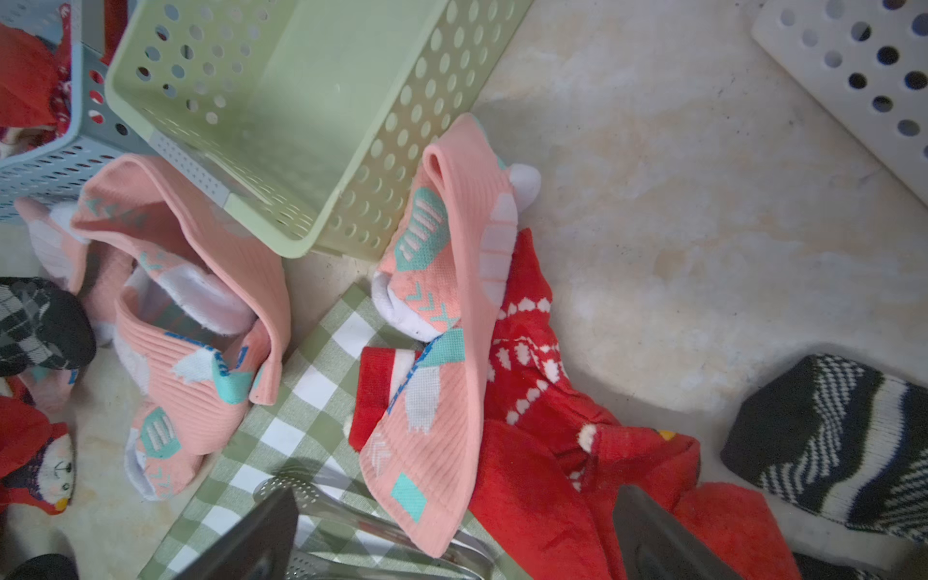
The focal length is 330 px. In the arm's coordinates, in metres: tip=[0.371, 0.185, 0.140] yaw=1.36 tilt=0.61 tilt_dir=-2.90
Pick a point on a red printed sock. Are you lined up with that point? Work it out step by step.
Red printed sock: at (542, 401)
Going straight down, the gripper lands at: (506, 420)
Error right in the picture ≈ 0.018 m
Error up in the picture ≈ 0.006 m
Picture right, in the arm's axes = (cos(yaw), sin(yaw)) = (cos(1.36), sin(1.36)) = (0.209, 0.978)
Picture up, in the arm's axes = (-sin(yaw), cos(yaw)) = (-0.978, 0.209)
Move = error right × picture right + error up × picture up = 0.018 × (0.209, 0.978) + 0.006 × (-0.978, 0.209) = (-0.002, 0.019) m
New position = tip + move = (0.371, 0.185) + (-0.002, 0.019) = (0.369, 0.204) m
Length of the move = √((-0.002)² + 0.019²) = 0.019 m
Lined up (within 0.02 m)? 0.019 < 0.02, so yes
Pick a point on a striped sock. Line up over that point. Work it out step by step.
Striped sock: at (829, 442)
Going straight down, the gripper lands at: (506, 420)
Error right in the picture ≈ 0.155 m
Error up in the picture ≈ -0.003 m
Picture right, in the arm's axes = (cos(yaw), sin(yaw)) = (cos(1.36), sin(1.36)) = (0.209, 0.978)
Picture up, in the arm's axes = (-sin(yaw), cos(yaw)) = (-0.978, 0.209)
Move = error right × picture right + error up × picture up = 0.155 × (0.209, 0.978) + (-0.003) × (-0.978, 0.209) = (0.035, 0.151) m
New position = tip + move = (0.371, 0.185) + (0.035, 0.151) = (0.406, 0.336) m
Length of the move = √(0.035² + 0.151²) = 0.155 m
Lined up before the move (within 0.02 m)? 0.155 ≥ 0.02, so no
